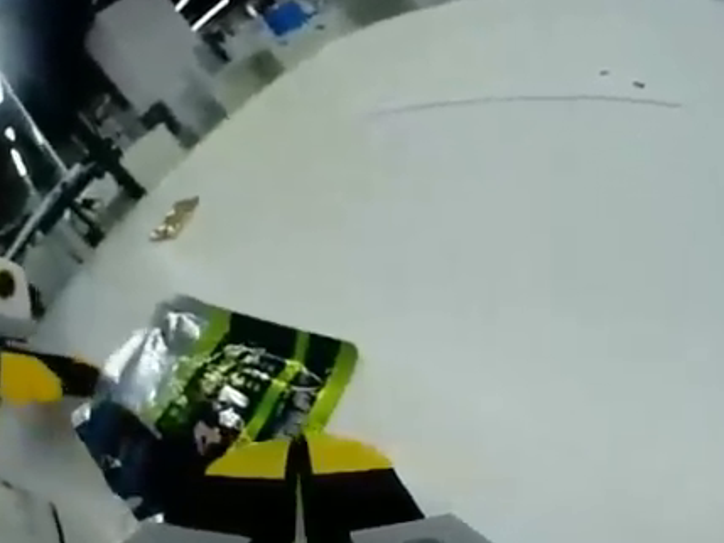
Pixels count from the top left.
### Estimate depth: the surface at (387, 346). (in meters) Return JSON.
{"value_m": 0.136}

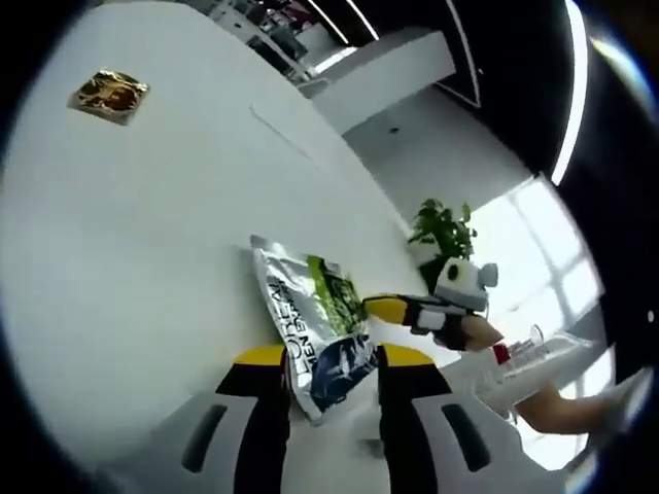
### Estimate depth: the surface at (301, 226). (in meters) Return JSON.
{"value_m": 0.220}

